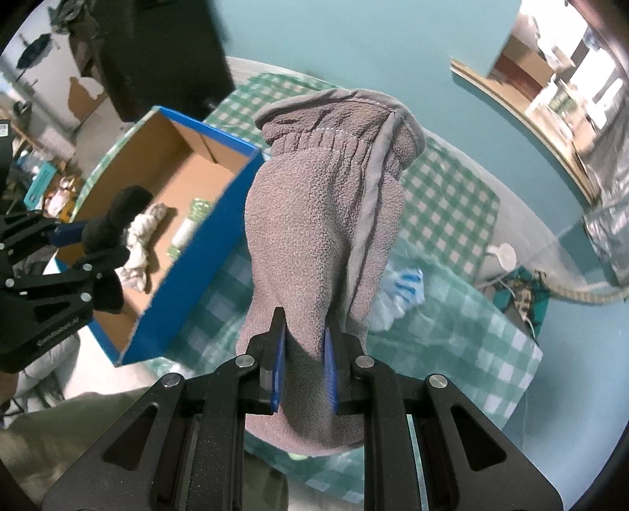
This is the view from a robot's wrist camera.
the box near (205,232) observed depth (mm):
237
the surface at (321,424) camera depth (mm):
96
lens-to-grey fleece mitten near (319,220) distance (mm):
98
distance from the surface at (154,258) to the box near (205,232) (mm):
169
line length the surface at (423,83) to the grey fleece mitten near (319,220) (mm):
774
